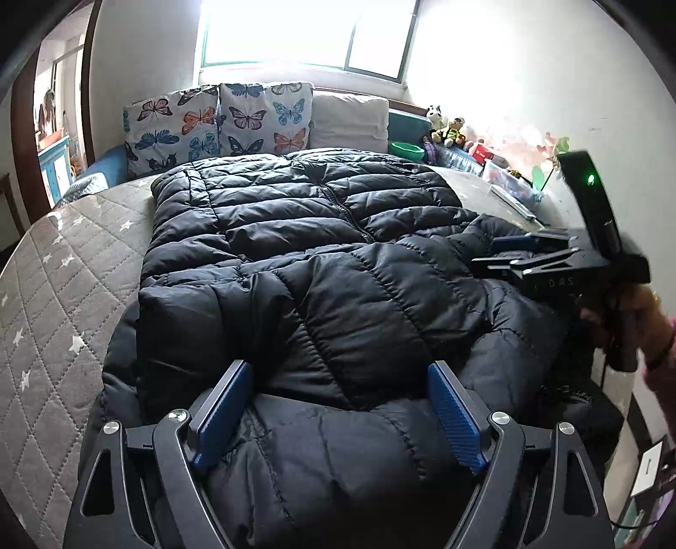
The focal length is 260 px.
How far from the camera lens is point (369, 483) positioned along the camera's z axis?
0.258 ft

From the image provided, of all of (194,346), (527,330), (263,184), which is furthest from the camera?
(263,184)

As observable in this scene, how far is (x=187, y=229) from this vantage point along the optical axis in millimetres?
180

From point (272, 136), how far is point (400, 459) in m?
1.635

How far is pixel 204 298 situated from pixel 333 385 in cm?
8.1

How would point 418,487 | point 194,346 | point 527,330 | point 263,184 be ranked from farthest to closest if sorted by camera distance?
1. point 263,184
2. point 527,330
3. point 194,346
4. point 418,487

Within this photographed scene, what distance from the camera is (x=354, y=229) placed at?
244 mm

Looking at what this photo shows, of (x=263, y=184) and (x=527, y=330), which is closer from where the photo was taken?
(x=527, y=330)

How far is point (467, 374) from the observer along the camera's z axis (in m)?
0.129

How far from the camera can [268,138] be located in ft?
4.292

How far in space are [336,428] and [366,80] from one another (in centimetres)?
272.1

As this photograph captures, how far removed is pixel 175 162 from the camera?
1.138 meters

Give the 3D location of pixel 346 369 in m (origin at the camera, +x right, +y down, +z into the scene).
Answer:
(0.003, 0.036, 0.120)

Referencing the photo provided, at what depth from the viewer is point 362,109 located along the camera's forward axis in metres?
1.422

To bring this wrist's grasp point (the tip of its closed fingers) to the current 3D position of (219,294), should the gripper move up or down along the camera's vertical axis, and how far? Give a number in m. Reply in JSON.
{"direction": "up", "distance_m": 0.034}

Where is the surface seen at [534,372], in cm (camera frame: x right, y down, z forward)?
(12.1, 4.9, 12.2)

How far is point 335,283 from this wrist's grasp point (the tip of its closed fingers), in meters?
0.043

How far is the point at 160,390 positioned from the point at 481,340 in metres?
0.187

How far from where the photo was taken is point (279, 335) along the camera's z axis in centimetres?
13.1

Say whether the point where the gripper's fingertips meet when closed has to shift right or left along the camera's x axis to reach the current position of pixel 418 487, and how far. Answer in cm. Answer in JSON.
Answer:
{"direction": "right", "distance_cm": 3.2}

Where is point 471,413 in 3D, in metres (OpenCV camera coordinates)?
(0.044, 0.040, 0.073)

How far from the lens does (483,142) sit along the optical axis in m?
1.520

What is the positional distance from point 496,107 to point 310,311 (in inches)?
85.30

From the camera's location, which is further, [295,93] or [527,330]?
[295,93]

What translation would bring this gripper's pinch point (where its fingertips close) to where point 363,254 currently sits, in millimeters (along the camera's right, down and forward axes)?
(17, -61, 41)

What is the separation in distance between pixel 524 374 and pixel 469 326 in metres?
0.048
